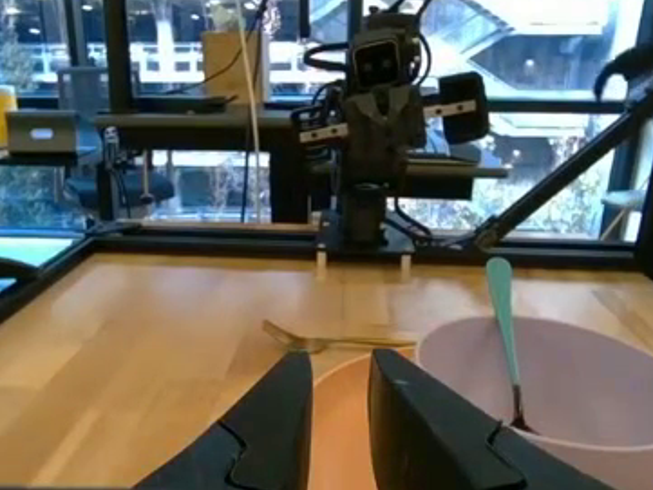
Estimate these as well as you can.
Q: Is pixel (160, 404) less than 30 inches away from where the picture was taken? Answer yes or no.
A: Yes.
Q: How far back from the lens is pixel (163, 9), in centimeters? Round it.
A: 291 centimeters, roughly.
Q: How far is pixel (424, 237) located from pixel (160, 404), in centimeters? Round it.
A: That's roughly 47 centimeters.
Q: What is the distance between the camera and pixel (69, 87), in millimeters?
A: It's roughly 2696 millimeters from the lens.
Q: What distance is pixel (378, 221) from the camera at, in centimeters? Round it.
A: 77 centimeters from the camera.
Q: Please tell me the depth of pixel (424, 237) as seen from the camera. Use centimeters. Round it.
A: Its depth is about 80 centimeters.
